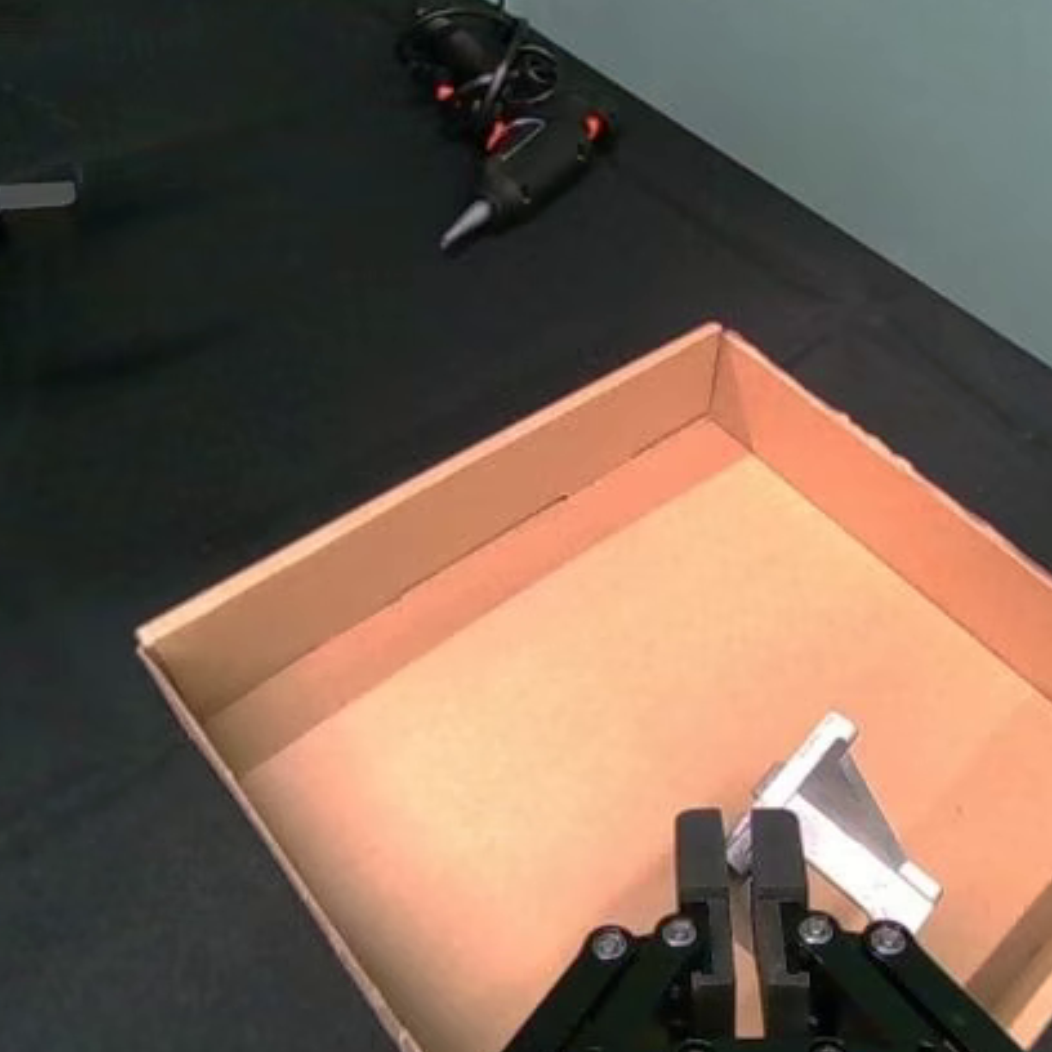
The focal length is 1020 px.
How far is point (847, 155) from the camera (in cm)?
79.7
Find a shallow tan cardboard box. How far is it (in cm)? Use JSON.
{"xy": [462, 702], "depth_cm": 28.3}
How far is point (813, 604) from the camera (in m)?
0.319
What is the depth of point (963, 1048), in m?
0.113
